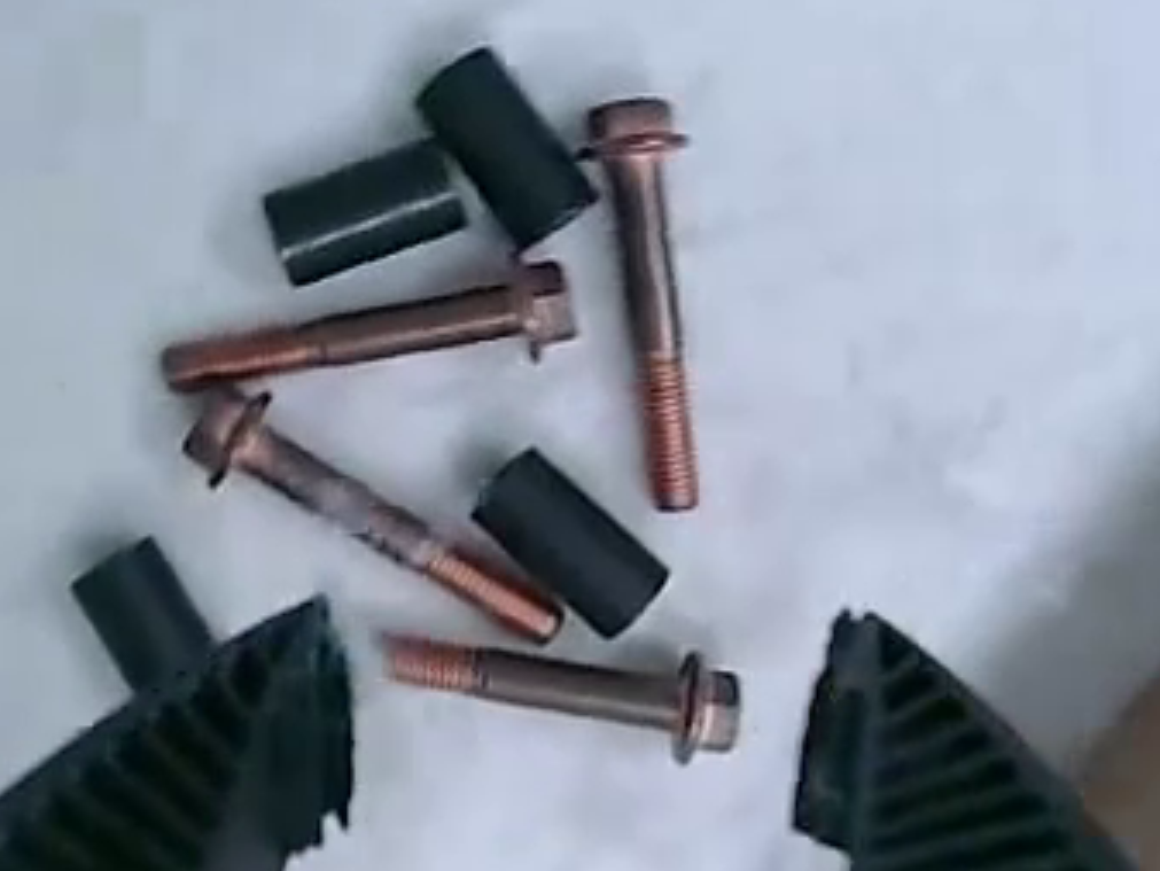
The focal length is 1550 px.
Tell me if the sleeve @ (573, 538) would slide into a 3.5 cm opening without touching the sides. yes
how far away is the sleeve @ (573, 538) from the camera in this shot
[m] 0.262 m or so.
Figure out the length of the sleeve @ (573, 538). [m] It's about 0.035 m long.
